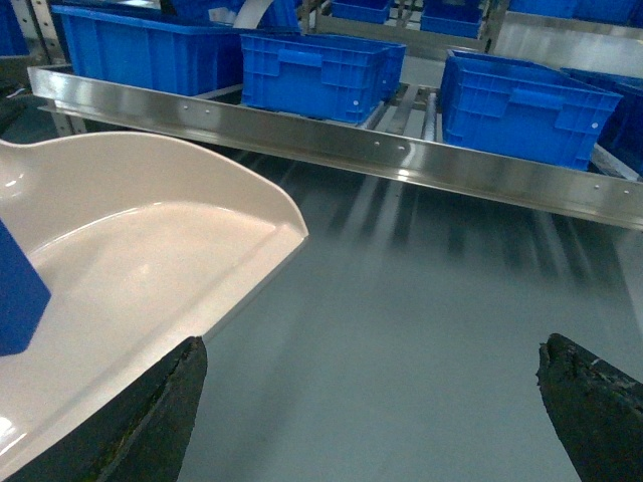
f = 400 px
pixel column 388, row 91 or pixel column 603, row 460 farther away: Pixel column 388, row 91
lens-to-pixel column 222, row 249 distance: 0.276 m
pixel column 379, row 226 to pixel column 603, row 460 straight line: 1.095 m
